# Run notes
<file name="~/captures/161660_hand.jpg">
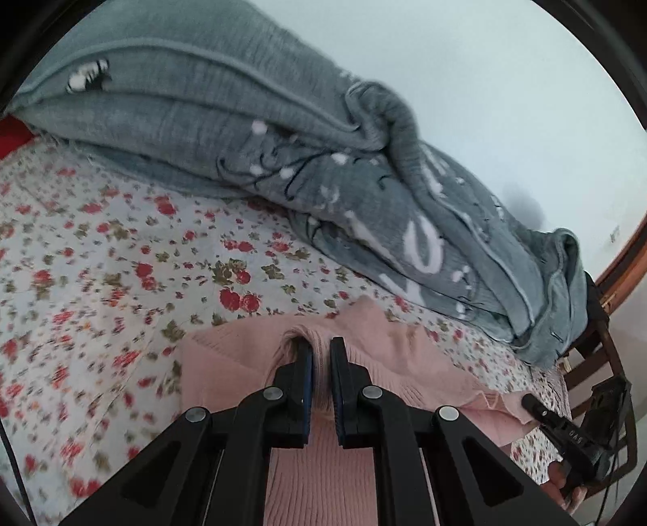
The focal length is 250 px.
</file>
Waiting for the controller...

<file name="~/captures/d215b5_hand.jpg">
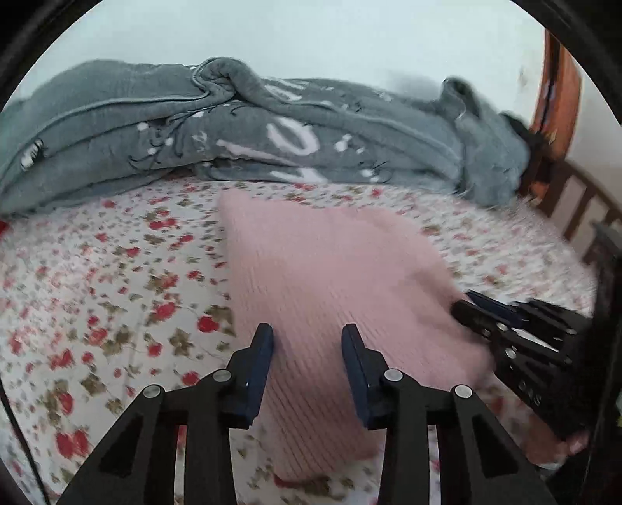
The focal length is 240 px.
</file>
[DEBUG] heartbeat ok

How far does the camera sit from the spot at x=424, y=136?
40.8 centimetres
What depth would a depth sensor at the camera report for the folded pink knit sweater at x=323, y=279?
15.5 centimetres
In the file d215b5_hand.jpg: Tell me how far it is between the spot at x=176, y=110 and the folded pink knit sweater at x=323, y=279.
38.6 centimetres
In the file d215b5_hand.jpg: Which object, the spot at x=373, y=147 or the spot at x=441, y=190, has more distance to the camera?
the spot at x=441, y=190
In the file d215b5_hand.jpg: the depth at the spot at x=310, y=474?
8.7 centimetres
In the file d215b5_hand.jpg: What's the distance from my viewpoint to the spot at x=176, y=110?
29.3 centimetres
